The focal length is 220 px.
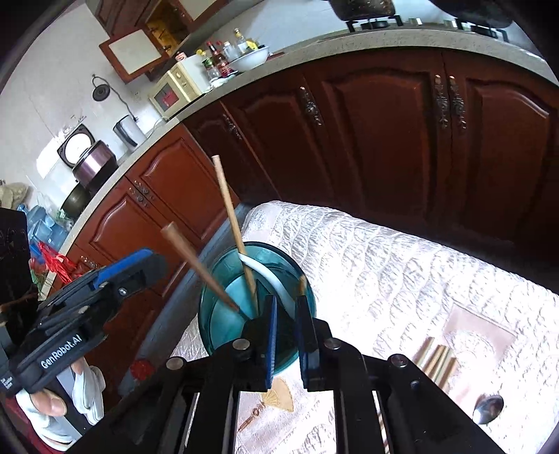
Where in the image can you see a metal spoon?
(489, 409)

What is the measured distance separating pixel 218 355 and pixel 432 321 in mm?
238

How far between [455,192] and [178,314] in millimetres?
1491

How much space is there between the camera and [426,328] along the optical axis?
197 mm

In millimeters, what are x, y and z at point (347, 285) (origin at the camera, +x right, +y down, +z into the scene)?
(86, 49, 270)

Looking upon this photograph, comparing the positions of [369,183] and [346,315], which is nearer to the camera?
[346,315]

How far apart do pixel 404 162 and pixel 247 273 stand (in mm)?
615

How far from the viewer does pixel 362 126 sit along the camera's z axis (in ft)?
1.773

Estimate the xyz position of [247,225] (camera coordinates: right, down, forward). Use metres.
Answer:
(-0.068, -0.045, 0.417)

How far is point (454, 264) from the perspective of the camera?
182 mm

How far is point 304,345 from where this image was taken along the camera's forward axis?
79 millimetres

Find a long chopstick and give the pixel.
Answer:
[229,209]

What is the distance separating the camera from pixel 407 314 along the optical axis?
216 millimetres

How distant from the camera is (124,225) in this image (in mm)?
874

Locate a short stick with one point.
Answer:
[301,284]

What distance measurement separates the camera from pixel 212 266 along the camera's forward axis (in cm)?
21.5

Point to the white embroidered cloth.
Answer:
(384, 262)

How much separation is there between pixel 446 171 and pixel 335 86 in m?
0.412

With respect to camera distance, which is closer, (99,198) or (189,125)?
(99,198)

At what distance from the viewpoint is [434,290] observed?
0.195 metres

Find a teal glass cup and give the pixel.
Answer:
[226, 326]

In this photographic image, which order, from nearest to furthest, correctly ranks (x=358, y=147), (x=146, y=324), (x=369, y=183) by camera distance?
1. (x=358, y=147)
2. (x=369, y=183)
3. (x=146, y=324)

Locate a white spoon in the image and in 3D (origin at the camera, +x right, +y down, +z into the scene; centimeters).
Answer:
(269, 275), at (-1.2, 2.5, 19.9)
